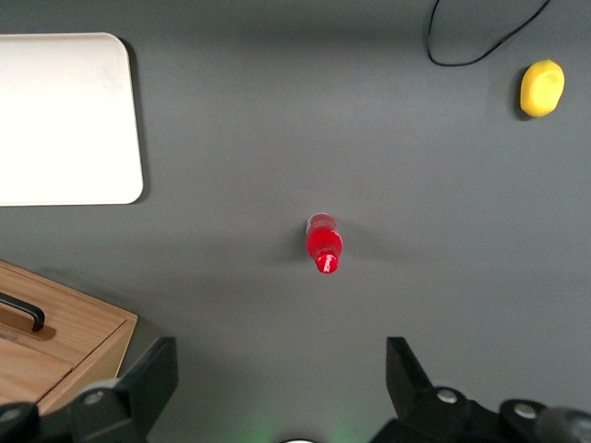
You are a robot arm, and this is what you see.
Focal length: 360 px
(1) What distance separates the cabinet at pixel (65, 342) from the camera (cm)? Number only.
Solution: 52.9
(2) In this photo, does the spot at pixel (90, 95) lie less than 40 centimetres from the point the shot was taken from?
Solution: Nope.
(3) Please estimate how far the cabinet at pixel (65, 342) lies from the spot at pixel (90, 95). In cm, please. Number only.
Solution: 39.2
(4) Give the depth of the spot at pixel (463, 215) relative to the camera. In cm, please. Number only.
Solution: 62.0
